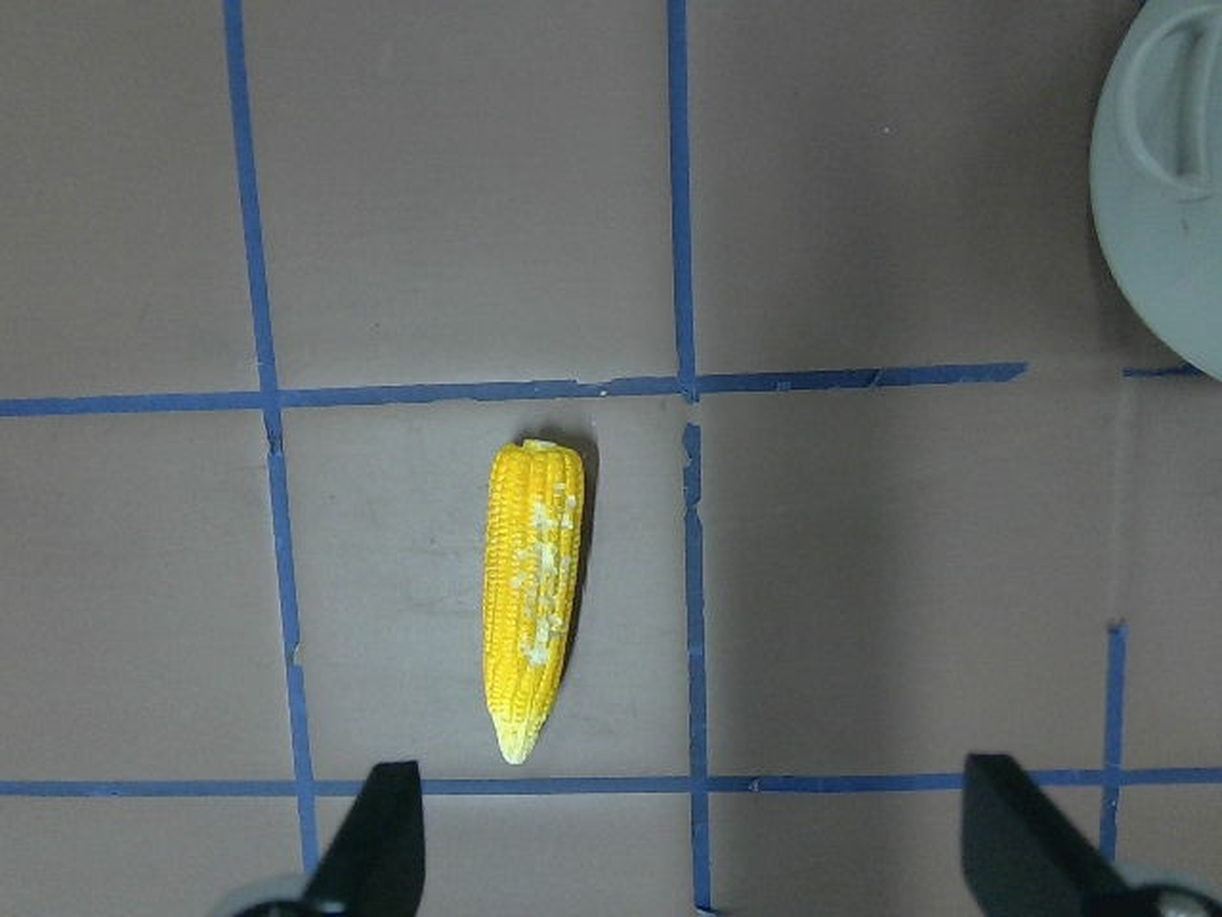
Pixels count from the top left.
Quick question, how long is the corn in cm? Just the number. 18
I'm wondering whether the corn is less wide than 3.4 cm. no
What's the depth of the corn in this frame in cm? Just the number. 46
